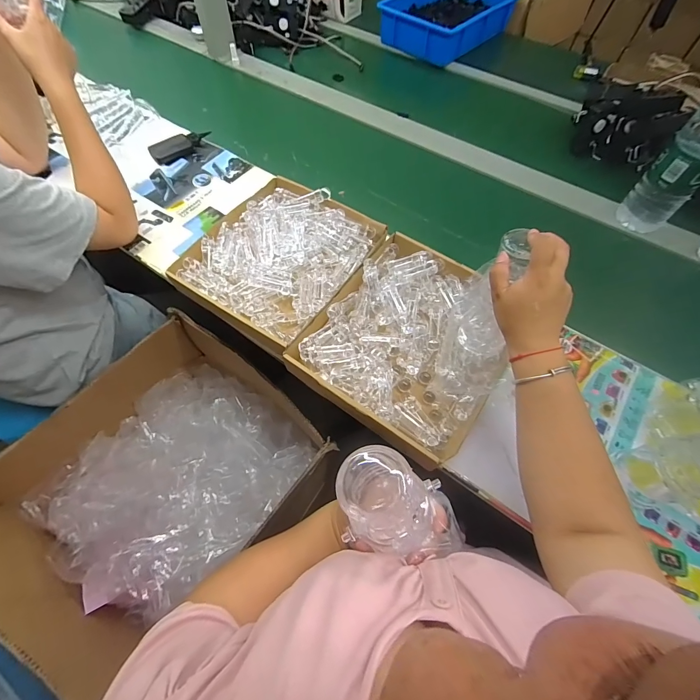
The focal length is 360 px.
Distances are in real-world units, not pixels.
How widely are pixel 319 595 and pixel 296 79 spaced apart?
1.189 meters

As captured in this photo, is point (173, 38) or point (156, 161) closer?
point (156, 161)

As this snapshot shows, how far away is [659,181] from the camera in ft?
2.166

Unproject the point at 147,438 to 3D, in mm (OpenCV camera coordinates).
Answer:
(-438, 192, 771)

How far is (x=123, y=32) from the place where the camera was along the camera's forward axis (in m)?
1.207

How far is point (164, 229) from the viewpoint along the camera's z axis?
2.385 feet

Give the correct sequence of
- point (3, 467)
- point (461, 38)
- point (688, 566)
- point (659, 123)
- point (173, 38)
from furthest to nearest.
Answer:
1. point (173, 38)
2. point (461, 38)
3. point (659, 123)
4. point (3, 467)
5. point (688, 566)

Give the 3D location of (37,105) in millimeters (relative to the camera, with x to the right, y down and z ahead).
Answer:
(-636, -498, 725)

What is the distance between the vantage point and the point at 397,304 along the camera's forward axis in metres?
0.575

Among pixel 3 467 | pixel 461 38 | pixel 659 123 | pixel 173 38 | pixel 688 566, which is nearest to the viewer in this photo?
pixel 688 566

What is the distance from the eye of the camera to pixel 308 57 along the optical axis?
1.071 m

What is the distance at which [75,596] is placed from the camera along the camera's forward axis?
0.665 meters

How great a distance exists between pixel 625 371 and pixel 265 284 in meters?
0.620

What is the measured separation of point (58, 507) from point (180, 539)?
247mm

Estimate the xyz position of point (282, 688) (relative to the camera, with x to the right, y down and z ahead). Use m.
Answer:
(-0.042, 0.211, 0.221)

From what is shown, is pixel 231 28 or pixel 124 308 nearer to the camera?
pixel 124 308

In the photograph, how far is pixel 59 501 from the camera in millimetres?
675

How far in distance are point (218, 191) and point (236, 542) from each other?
27.95 inches

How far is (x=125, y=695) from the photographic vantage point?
0.216 m

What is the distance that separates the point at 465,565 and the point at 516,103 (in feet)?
4.014

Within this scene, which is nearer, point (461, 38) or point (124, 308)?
point (124, 308)

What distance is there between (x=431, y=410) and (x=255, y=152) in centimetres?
75.2

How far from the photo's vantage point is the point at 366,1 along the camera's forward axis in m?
1.282
